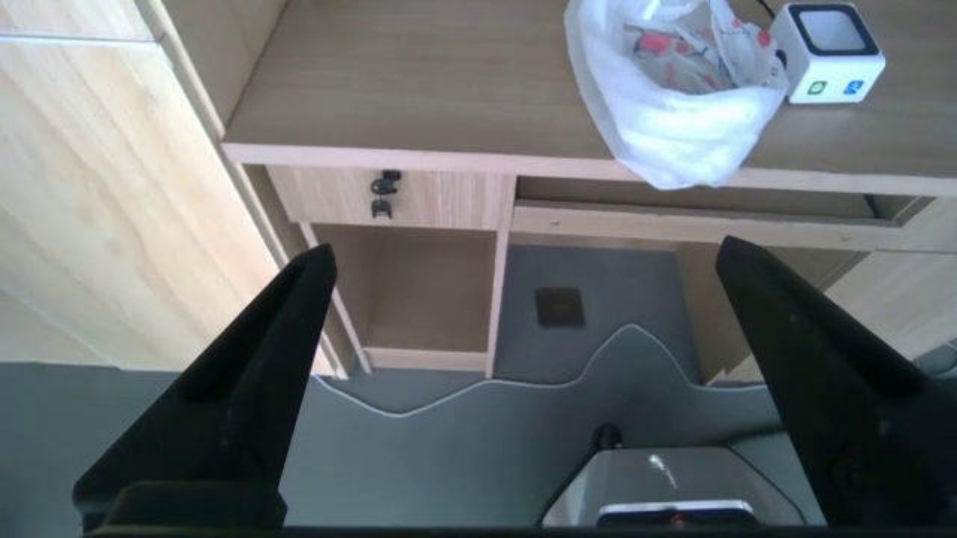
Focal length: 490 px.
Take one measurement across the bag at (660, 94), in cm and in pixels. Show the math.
Real span ≈ 20.1 cm
Endpoints: (582, 94), (784, 94)
Span in the image = 784 − 582 = 202 px
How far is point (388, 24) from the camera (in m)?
0.67
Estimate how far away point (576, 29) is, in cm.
58.3
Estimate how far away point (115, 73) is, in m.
0.46
